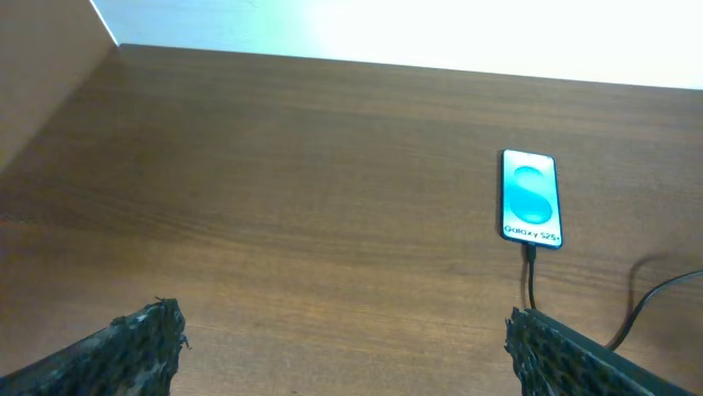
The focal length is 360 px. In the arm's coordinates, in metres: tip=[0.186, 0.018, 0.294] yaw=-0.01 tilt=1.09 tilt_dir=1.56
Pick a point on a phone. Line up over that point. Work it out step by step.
Phone: pixel (531, 226)
Spot straight below the gripper: below the picture
Error right in the picture ≈ 0.234 m
Error up in the picture ≈ 0.219 m
Picture right, in the arm's axes = (cos(yaw), sin(yaw)) = (cos(-0.01), sin(-0.01)) = (1.000, -0.010)
Picture up, in the arm's axes = (-sin(yaw), cos(yaw)) = (0.010, 1.000)
Move = error right × picture right + error up × picture up = 0.234 × (1.000, -0.010) + 0.219 × (0.010, 1.000) = (0.236, 0.217) m
New position = tip + move = (0.186, 0.018) + (0.236, 0.217) = (0.422, 0.235) m
Length of the move = √(0.236² + 0.217²) = 0.321 m
Lined up before moving (within 0.02 m)? 0.321 ≥ 0.02, so no
